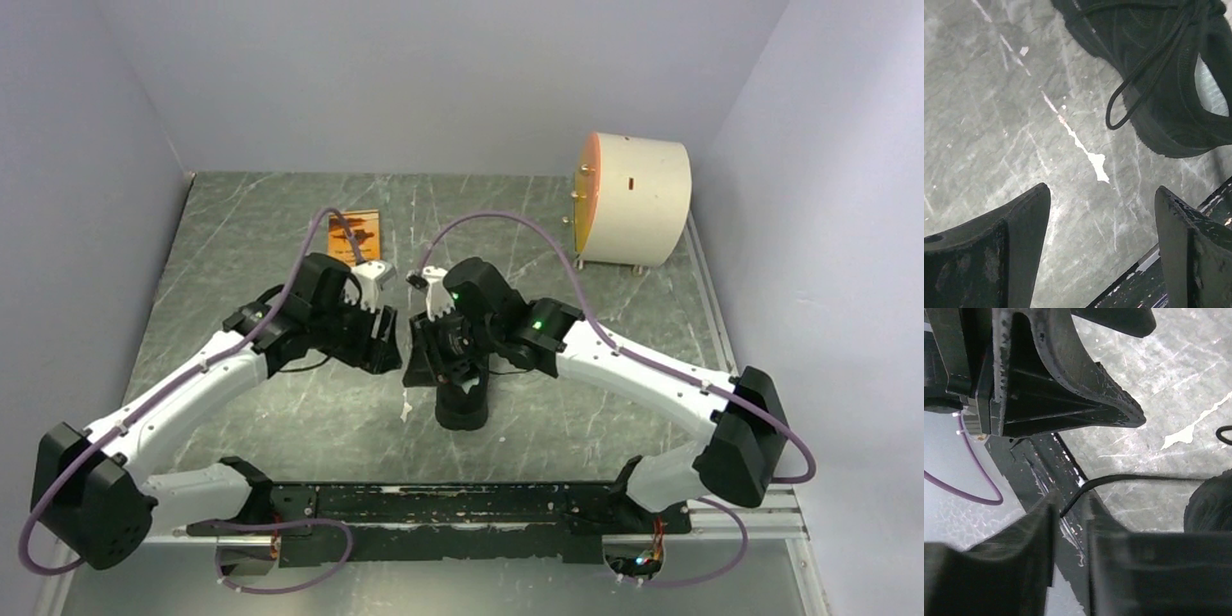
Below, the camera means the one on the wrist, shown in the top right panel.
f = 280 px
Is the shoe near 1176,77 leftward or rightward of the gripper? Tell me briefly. Going by the photo, right.
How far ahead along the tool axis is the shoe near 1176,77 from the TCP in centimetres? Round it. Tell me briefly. Around 9 centimeters to go.
